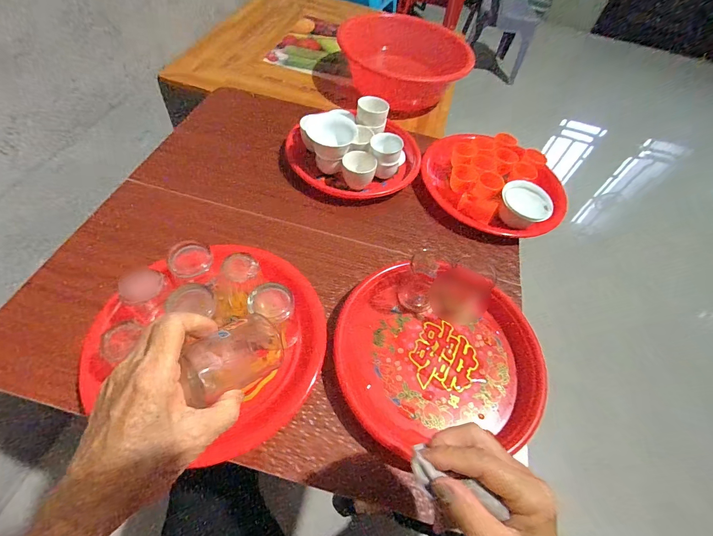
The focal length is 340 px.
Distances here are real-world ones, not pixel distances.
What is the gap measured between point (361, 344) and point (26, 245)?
2.118 ft

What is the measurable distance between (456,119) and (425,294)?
4.839ft

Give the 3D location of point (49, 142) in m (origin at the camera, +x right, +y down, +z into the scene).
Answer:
(-0.551, -0.224, 0.603)

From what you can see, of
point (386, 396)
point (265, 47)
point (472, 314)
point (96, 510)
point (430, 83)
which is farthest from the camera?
point (265, 47)

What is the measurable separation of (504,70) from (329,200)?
1.936 meters

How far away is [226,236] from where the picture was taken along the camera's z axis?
512 mm

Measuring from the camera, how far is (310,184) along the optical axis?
1.875ft

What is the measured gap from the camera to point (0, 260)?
0.576 metres

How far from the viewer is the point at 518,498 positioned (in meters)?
0.220

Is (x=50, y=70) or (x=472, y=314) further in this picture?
(x=50, y=70)

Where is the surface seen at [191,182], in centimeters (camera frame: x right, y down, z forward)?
(-27.9, -14.4, 56.8)

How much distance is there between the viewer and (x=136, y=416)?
0.194 m

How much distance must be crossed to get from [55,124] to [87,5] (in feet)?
0.697

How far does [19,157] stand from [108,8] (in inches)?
12.53

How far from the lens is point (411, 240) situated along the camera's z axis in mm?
534

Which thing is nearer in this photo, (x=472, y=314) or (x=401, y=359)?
(x=401, y=359)

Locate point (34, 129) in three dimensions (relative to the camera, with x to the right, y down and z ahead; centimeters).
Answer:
(-55.1, -23.7, 57.4)

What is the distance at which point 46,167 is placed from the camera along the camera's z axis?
607 mm

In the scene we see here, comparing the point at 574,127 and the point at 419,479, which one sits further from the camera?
the point at 574,127

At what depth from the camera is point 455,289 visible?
0.484 meters

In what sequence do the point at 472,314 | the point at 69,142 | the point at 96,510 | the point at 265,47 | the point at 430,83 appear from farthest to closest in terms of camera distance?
the point at 265,47 → the point at 430,83 → the point at 69,142 → the point at 472,314 → the point at 96,510

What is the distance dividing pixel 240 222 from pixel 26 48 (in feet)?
1.430

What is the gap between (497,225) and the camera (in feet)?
1.788
